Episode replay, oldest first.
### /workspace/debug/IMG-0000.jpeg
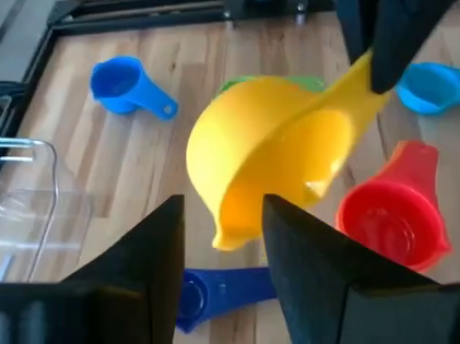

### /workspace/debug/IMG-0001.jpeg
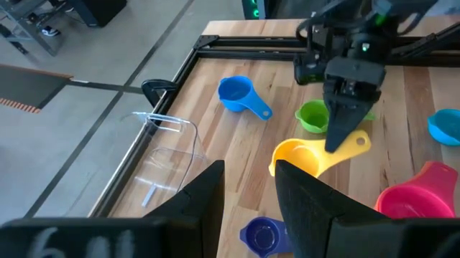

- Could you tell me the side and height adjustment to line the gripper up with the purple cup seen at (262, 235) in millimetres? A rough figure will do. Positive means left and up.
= -37, -217
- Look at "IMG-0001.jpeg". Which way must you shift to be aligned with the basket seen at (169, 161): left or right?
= left
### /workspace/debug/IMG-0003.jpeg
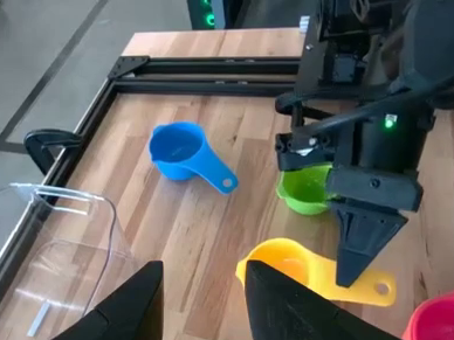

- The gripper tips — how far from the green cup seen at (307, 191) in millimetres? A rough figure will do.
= 372
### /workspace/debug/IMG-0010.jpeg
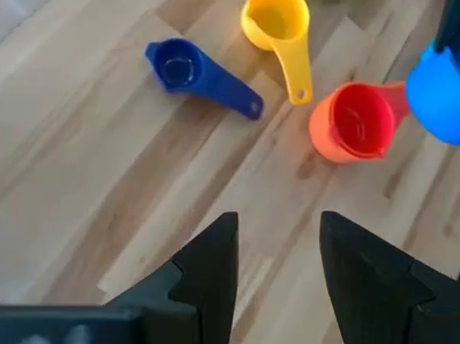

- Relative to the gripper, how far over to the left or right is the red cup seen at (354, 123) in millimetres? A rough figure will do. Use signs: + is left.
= -110
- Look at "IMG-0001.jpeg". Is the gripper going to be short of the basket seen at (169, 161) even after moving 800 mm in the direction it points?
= No
